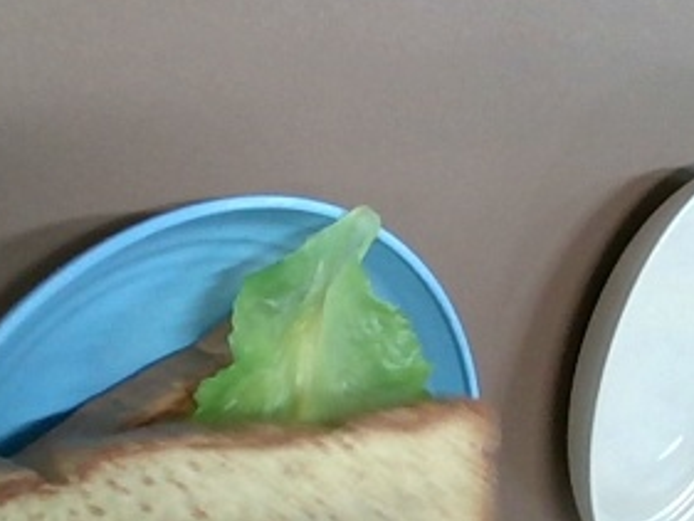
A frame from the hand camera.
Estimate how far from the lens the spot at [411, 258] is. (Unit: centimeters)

29.0

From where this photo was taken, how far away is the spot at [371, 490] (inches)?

8.7

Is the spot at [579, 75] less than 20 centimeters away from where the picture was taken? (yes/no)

No.

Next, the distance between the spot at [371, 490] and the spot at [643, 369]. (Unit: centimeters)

24.9

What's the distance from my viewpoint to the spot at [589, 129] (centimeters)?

37.9

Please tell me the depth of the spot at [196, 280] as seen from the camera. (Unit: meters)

0.261

